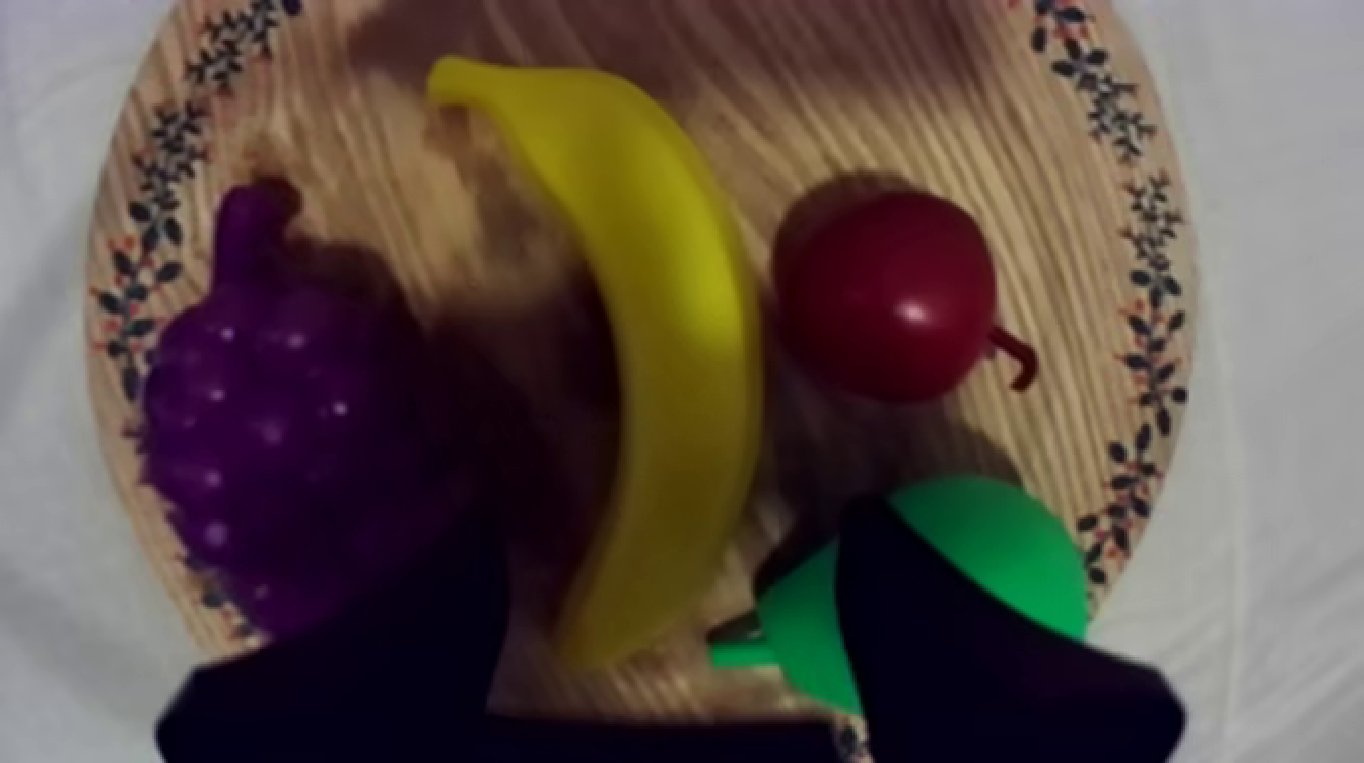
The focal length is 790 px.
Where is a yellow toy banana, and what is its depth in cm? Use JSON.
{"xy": [599, 141], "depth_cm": 15.1}
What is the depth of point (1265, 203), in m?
0.210
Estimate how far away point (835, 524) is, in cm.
20.3
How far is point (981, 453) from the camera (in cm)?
20.3
